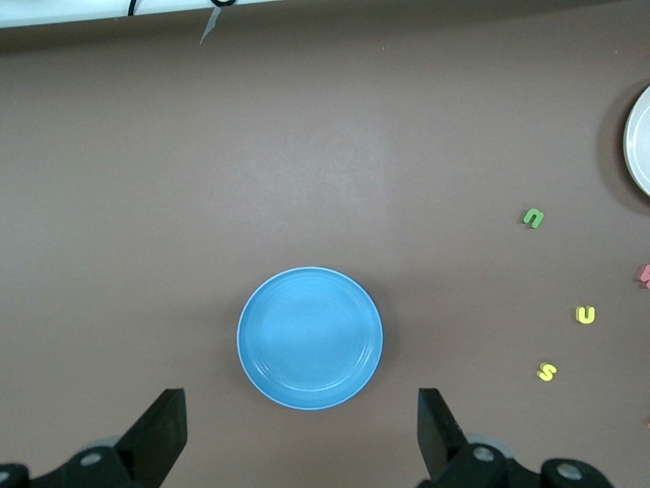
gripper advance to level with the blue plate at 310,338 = 380 millimeters
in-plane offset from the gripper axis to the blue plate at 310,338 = left: 15 millimeters, then down: 97 millimeters
